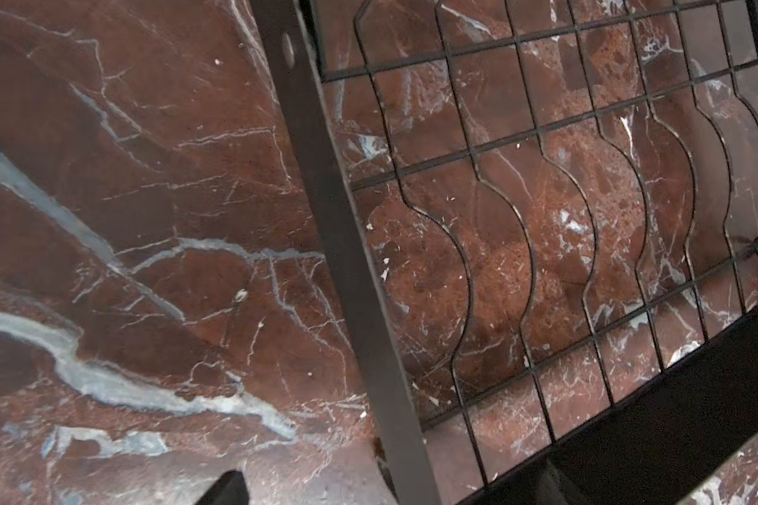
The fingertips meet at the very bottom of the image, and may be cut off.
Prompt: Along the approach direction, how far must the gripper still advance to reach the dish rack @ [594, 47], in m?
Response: 0.185

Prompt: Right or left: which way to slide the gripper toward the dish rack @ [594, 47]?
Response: right

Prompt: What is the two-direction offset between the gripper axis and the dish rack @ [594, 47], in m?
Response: right by 0.110, then up by 0.088

